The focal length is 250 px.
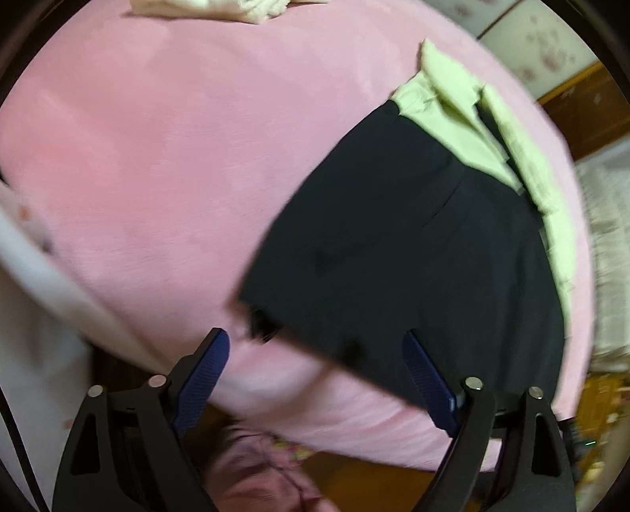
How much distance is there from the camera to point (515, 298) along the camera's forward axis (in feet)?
0.73

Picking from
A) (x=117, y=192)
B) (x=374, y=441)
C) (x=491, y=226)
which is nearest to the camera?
(x=117, y=192)

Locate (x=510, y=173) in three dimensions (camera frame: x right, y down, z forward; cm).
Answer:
(30.7, -13.4, 27.7)

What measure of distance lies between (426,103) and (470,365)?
1.004 feet

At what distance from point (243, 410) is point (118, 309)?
4.39 inches

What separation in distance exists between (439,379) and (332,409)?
0.11 m

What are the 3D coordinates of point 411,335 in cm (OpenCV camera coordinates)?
(4.3, 3.5, 9.9)

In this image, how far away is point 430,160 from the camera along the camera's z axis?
0.715ft

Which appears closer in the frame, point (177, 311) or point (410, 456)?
point (177, 311)

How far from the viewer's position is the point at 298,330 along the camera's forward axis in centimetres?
15.0

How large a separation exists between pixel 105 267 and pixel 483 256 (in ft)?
1.08

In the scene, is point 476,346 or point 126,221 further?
point 476,346

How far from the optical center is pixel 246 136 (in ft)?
0.55

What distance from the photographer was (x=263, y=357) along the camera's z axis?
147mm

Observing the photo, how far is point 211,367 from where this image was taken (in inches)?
3.51

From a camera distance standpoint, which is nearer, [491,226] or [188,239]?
[188,239]

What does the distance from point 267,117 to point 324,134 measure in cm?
5.0

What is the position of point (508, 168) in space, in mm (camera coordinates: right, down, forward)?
(302, -141, 277)

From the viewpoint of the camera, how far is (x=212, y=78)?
16.5 cm

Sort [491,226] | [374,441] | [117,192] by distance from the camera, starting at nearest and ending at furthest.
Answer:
[117,192] < [374,441] < [491,226]

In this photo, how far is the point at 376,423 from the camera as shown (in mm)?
163

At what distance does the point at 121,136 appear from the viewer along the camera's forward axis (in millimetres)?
127

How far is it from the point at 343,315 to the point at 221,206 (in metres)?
0.11
